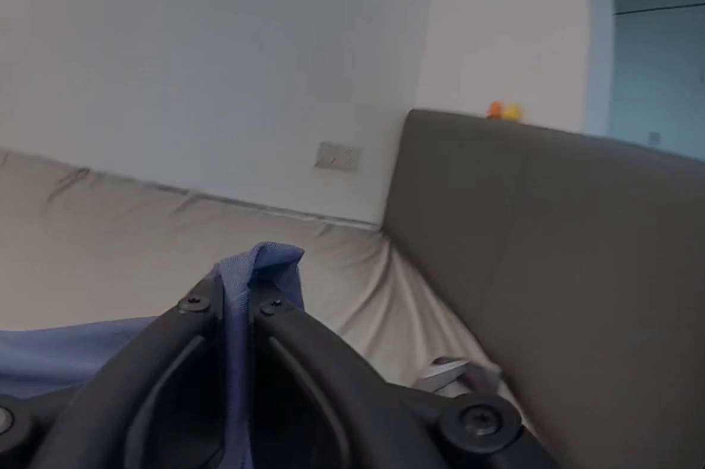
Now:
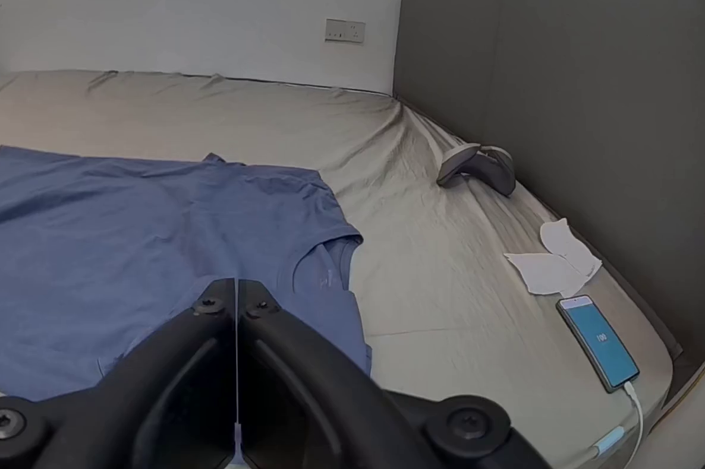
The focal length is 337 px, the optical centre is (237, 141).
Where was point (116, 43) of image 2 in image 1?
[92, 139]
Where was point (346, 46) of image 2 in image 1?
[337, 173]
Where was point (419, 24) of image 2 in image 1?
[421, 163]
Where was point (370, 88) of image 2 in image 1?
[357, 218]
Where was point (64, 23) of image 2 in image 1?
[41, 106]
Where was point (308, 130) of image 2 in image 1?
hidden
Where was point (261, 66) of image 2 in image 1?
[243, 187]
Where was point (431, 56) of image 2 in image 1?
[429, 205]
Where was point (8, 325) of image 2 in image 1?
out of view
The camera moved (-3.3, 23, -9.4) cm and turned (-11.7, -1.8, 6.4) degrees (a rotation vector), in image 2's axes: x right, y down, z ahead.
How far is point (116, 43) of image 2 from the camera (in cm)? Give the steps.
In image 1: (92, 139)
Lens distortion: too large to triangulate
Depth ≈ 144.0 cm
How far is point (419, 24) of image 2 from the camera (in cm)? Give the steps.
In image 1: (421, 163)
Lens distortion: too large to triangulate
Depth ≈ 107.7 cm
